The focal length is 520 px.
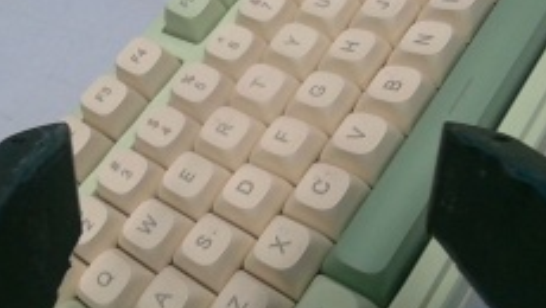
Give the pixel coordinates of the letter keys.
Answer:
(248, 195)

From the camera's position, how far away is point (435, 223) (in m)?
0.121

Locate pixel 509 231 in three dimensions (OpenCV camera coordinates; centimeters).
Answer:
(4.1, 1.4, 9.3)

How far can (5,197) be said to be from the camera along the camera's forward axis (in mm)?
77

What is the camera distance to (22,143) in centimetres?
9.6

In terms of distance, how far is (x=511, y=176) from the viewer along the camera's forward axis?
0.093m

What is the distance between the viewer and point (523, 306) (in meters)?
0.089

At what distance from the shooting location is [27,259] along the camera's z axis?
8.3 cm

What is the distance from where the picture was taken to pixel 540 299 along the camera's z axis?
86mm

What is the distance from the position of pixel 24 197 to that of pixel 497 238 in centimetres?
8.4

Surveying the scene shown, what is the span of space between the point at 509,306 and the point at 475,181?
0.079ft

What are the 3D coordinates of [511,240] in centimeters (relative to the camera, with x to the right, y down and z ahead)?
(4.1, 1.5, 9.2)

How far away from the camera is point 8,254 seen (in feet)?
0.250
